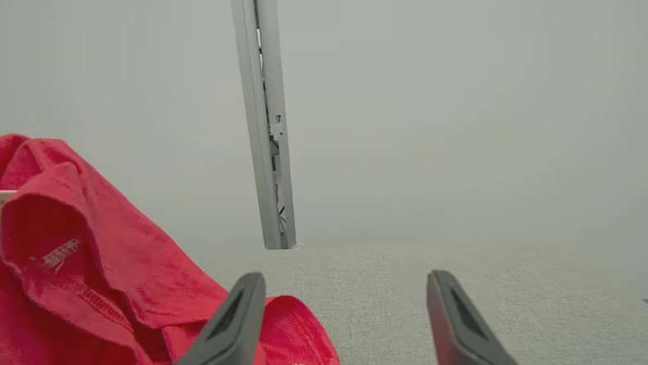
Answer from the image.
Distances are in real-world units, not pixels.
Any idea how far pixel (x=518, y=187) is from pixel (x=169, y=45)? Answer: Around 70.2cm
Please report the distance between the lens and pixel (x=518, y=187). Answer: Around 80.1cm
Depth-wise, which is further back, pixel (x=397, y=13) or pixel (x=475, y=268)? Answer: Pixel (x=397, y=13)
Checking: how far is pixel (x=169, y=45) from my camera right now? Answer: Around 74.0cm
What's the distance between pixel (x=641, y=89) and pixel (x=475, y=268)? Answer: Around 58.9cm
